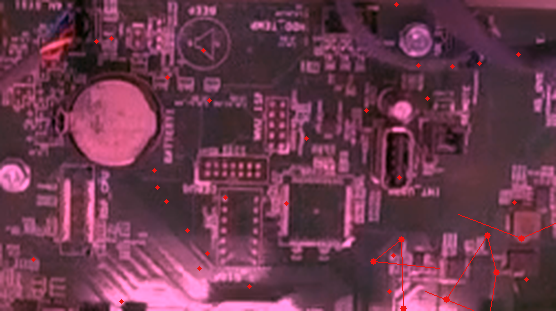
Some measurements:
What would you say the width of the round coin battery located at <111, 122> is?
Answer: 22 millimeters
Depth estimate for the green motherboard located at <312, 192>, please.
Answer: 213 millimeters
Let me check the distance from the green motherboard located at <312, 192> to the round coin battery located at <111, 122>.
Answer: 51 millimeters
